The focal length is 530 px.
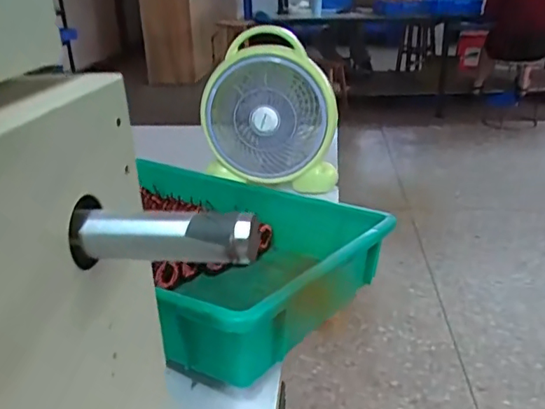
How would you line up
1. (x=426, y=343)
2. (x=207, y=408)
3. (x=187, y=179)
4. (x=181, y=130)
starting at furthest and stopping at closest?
(x=426, y=343) → (x=181, y=130) → (x=187, y=179) → (x=207, y=408)

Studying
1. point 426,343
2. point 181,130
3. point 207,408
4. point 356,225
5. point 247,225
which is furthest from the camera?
point 426,343

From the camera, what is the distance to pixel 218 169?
880mm

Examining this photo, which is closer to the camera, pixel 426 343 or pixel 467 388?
pixel 467 388

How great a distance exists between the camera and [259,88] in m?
0.821

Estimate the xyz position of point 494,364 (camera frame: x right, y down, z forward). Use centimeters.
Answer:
(63.2, 45.6, 151.2)

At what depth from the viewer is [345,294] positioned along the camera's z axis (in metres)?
0.539

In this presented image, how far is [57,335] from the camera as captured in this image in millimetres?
217

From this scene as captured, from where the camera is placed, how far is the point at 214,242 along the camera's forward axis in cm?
20.4

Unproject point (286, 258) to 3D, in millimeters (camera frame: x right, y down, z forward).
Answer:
(18, 69, 680)

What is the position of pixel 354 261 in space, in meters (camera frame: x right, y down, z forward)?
(0.082, 0.057, 0.532)

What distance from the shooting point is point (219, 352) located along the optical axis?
41.8cm

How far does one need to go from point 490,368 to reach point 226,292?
1.192m

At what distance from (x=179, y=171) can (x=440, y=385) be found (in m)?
1.052

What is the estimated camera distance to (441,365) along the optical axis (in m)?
1.519

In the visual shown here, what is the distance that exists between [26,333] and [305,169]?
652 mm

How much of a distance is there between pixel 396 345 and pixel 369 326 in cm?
11.3

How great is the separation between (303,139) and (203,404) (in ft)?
1.601

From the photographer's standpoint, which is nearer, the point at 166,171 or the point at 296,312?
the point at 296,312

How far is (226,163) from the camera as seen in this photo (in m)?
0.862

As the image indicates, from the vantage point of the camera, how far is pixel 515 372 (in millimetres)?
1482

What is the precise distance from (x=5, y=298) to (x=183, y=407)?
0.263m

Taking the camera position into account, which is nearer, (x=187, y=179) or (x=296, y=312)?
(x=296, y=312)
